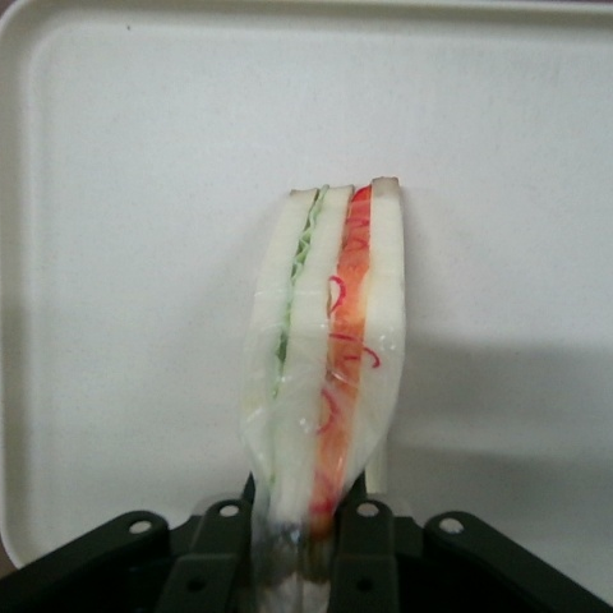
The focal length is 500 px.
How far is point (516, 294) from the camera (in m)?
0.212
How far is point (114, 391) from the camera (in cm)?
22.7
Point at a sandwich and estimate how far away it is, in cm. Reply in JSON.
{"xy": [327, 321], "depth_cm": 14.3}
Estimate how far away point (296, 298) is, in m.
0.149
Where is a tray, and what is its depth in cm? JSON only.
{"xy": [577, 153], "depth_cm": 20.5}
